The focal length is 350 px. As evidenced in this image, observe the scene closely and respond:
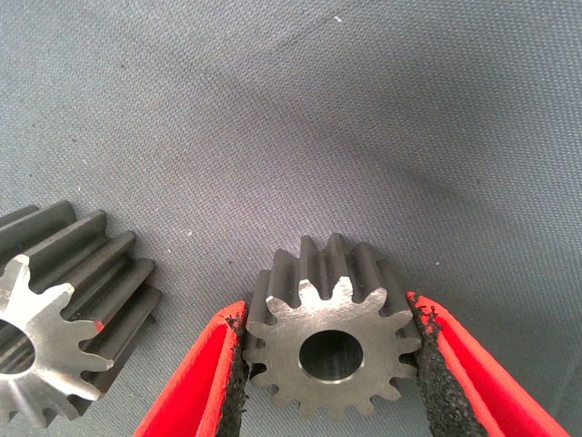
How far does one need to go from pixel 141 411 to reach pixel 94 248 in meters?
0.07

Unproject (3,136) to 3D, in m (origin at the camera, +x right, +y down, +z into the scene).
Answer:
(-0.076, -0.020, 0.090)

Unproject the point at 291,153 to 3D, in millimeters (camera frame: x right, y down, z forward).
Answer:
(-1, -16, 91)

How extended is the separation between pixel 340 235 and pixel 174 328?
6.1 cm

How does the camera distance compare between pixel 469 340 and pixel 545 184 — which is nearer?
pixel 469 340

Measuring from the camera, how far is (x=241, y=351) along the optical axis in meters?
0.08

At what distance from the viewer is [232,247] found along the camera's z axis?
0.328 feet

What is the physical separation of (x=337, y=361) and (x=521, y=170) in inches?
2.69

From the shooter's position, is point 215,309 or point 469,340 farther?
point 215,309

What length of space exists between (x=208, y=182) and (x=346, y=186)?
0.04 meters

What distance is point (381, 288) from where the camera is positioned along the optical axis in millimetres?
74

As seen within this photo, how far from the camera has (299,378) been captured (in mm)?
80

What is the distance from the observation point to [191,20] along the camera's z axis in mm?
81

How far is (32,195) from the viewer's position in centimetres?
9.5

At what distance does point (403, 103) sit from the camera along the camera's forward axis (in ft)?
0.28

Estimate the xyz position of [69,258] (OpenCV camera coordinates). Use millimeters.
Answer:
(-55, 11, 84)

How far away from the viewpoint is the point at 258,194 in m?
0.10

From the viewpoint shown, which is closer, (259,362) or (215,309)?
(259,362)

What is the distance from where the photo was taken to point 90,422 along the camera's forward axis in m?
0.12
